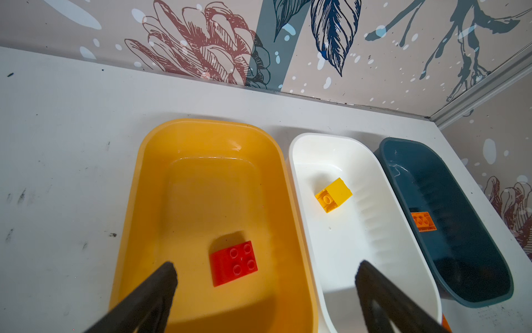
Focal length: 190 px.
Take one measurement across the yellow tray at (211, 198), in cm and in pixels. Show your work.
Real size ≈ 16.3 cm
Edges: (124, 226), (300, 226)
Size in the image = 300 - 124 = 176 px
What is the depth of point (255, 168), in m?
0.289
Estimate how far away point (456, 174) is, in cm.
48.1
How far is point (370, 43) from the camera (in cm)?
39.9
